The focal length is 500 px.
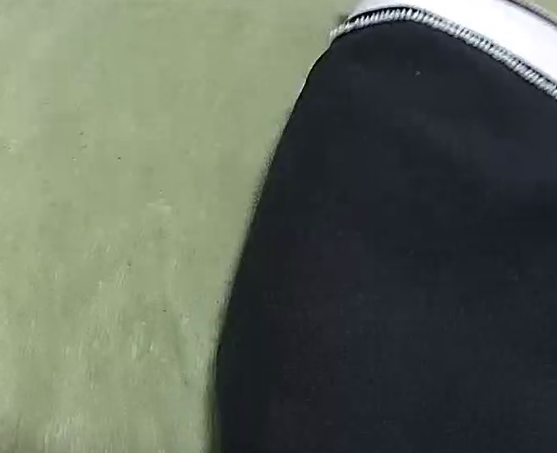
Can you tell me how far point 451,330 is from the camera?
0.388 ft

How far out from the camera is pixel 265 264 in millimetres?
129

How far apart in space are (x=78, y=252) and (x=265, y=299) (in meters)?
0.063

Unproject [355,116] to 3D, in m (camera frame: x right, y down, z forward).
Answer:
(0.022, -0.034, 0.150)

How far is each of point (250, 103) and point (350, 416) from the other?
5.19 inches

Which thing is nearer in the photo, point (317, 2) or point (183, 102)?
point (183, 102)

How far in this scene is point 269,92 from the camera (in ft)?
0.657

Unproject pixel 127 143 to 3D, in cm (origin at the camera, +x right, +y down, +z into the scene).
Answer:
(-5.4, -3.1, 17.1)

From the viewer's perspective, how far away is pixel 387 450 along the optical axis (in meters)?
0.096

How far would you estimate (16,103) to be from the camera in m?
0.174

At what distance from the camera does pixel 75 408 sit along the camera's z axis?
0.382 ft

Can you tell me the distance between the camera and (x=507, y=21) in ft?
0.563

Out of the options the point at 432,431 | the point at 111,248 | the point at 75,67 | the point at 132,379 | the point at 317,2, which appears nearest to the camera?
the point at 432,431

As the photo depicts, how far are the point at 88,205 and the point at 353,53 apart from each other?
3.92 inches

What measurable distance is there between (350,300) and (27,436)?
0.090m

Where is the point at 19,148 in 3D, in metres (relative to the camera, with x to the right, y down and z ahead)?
(-0.094, -0.032, 0.162)

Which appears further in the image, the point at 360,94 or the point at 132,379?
the point at 360,94

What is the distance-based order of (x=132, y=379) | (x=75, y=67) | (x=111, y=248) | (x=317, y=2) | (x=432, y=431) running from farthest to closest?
(x=317, y=2)
(x=75, y=67)
(x=111, y=248)
(x=132, y=379)
(x=432, y=431)

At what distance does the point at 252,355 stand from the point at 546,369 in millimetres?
79

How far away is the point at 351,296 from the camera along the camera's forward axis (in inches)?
4.66

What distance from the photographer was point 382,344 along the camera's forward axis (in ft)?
0.366
